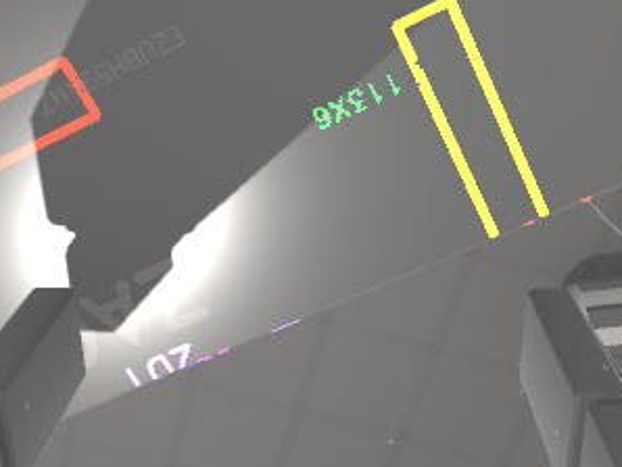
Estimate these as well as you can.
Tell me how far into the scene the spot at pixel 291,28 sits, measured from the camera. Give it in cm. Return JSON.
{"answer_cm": 11.8}
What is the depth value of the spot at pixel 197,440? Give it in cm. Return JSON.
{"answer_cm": 24.8}
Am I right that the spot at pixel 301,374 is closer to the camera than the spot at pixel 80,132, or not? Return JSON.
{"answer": false}
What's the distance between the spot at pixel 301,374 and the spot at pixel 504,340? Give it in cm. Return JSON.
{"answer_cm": 6.0}
